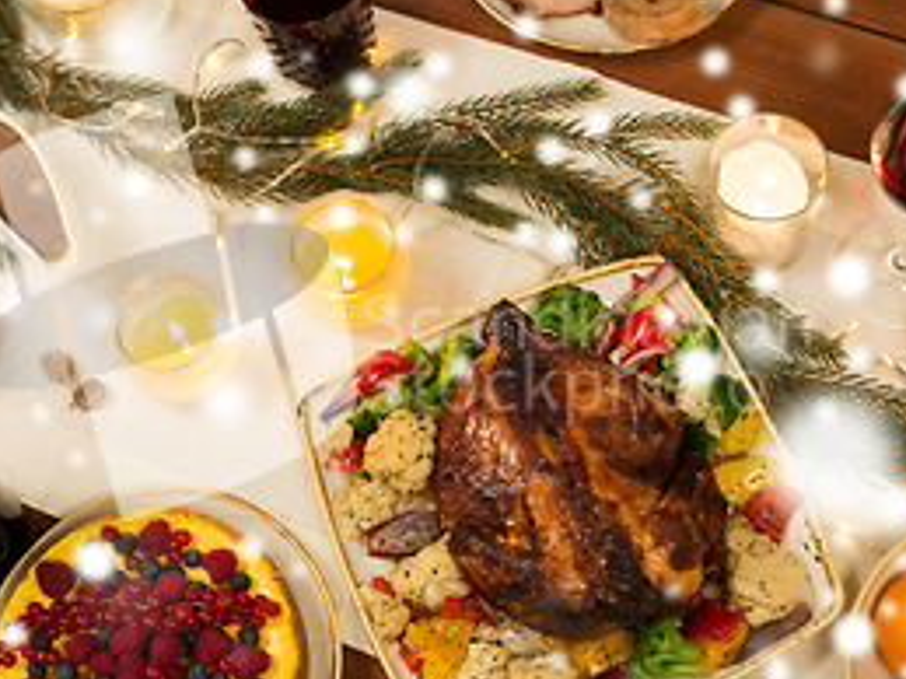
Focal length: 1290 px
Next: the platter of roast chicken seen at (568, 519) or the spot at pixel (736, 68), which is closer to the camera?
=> platter of roast chicken seen at (568, 519)
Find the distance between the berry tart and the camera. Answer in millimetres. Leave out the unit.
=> 883
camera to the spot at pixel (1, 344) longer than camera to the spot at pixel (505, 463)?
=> yep
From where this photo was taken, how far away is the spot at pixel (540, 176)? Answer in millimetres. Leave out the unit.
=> 983
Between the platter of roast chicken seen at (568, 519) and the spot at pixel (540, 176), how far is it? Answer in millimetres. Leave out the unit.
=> 277
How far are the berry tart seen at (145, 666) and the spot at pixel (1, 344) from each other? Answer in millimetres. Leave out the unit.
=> 290
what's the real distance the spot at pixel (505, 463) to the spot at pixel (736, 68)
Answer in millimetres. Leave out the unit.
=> 406
